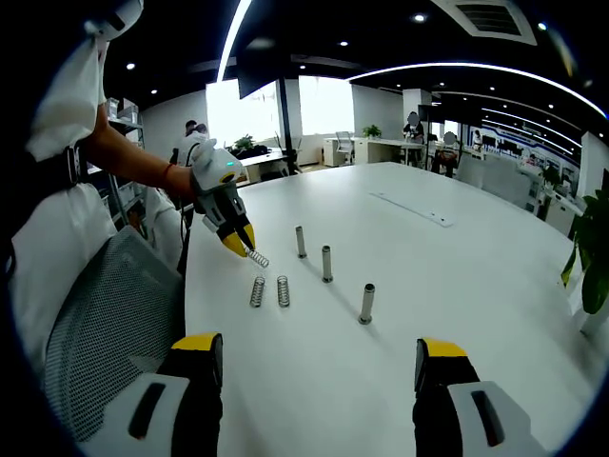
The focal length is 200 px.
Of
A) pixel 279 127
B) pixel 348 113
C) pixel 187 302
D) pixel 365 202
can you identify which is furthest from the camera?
pixel 348 113

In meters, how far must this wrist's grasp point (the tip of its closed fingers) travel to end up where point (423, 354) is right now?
0.07

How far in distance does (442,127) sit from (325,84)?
3486mm

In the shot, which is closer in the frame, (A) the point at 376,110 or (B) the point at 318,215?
(B) the point at 318,215

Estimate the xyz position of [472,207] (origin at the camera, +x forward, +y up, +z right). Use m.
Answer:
(0.542, 0.131, 0.557)

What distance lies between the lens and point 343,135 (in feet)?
13.83

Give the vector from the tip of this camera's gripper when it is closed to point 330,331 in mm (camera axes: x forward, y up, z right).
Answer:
(106, -45, 17)

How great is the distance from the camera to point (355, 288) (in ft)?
0.96

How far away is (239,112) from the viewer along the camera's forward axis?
3.54 meters

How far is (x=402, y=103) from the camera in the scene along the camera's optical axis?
5.09 m

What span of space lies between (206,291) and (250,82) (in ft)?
3.89

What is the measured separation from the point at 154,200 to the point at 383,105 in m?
6.50

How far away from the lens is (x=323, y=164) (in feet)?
16.41

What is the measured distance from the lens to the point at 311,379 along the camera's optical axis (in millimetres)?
178

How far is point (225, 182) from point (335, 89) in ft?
18.47

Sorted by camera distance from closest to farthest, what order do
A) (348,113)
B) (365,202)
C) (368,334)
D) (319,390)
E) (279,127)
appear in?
(319,390), (368,334), (365,202), (279,127), (348,113)

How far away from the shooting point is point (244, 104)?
11.429ft

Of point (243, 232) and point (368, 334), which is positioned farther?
point (243, 232)

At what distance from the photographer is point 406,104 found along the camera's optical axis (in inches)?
182.58

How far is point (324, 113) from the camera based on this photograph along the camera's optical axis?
174.07 inches

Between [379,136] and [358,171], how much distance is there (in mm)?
4033

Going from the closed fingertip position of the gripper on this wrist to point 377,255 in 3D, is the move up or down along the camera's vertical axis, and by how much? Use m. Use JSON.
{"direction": "up", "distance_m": 0.041}

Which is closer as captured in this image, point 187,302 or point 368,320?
point 368,320

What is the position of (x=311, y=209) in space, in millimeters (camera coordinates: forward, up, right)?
(557, 95, -6)

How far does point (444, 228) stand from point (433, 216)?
0.07 m

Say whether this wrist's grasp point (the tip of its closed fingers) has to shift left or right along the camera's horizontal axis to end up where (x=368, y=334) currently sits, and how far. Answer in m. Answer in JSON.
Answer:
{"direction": "right", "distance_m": 0.063}

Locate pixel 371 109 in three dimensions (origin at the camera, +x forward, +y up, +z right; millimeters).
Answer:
(4814, 3938, 1696)
